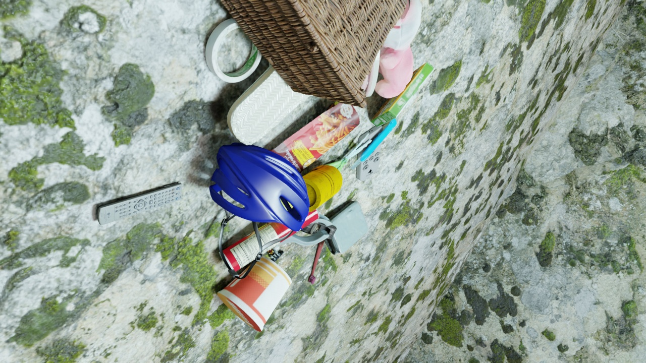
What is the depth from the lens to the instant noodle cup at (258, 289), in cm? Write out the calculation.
Opposite edges: (282, 268), (237, 315)
Actual span parallel to the image plane ≈ 14.3 cm
Apparent span = √((282 - 237)² + (315 - 268)²) = 65 px
Focal length ≈ 460 px
Depth = focal length × actual span / apparent span = 460 × 14.3 / 65 = 101.2 cm
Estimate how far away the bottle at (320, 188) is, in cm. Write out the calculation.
Opposite edges: (335, 166), (309, 211)
Actual span parallel to the image plane ≈ 10.9 cm
Apparent span = √((335 - 309)² + (211 - 166)²) = 52 px
Depth = focal length × actual span / apparent span = 460 × 10.9 / 52 = 96.4 cm
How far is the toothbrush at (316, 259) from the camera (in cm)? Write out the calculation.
Opposite edges: (321, 241), (310, 283)
Actual span parallel to the image plane ≈ 11.8 cm
Apparent span = √((321 - 310)² + (283 - 241)²) = 43 px
Depth = focal length × actual span / apparent span = 460 × 11.8 / 43 = 126.2 cm
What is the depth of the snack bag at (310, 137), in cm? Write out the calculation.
Opposite edges: (286, 159), (354, 107)
Actual span parallel to the image plane ≈ 17.3 cm
Apparent span = √((354 - 286)² + (159 - 107)²) = 86 px
Depth = focal length × actual span / apparent span = 460 × 17.3 / 86 = 92.5 cm
